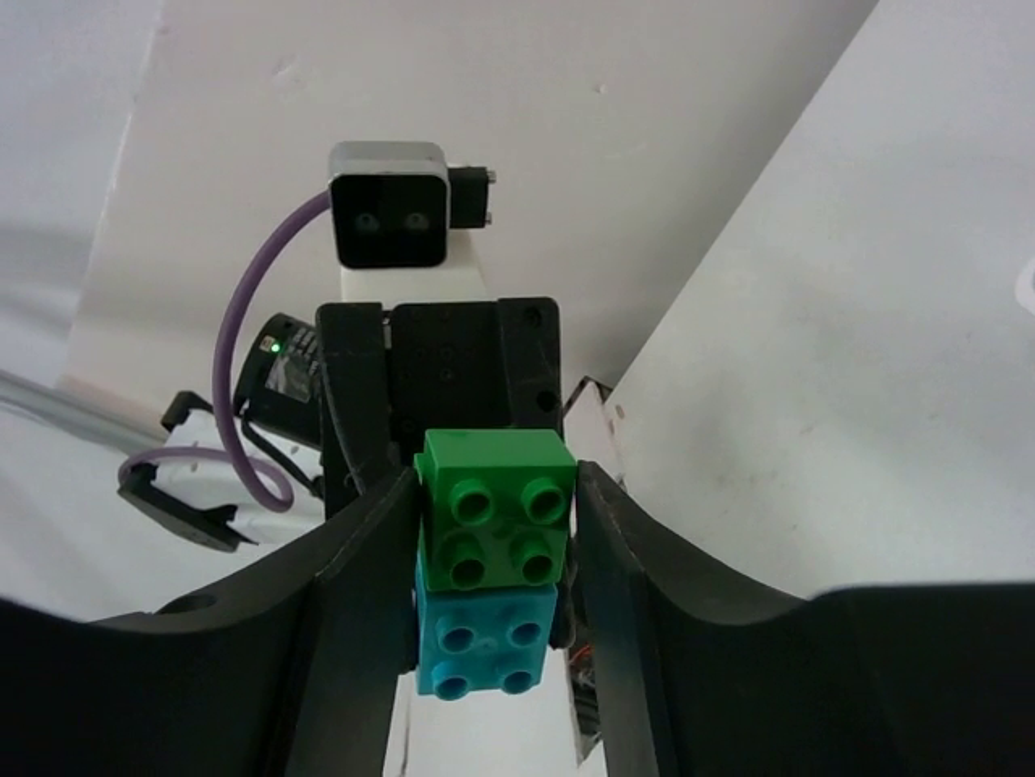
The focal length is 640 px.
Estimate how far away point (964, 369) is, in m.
0.318
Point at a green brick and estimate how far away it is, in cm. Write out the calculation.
Pixel: (497, 484)
Edges: (493, 429), (498, 586)
Size in the image = √((498 - 493)² + (586 - 429)²) = 157 px
True size ≈ 3.5 cm
Depth = focal length × true size / size in the image = 640 × 3.5 / 157 = 14.3 cm
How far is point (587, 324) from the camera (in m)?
0.753
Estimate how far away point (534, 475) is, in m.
0.137
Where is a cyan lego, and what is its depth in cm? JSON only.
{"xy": [482, 638], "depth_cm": 15.2}
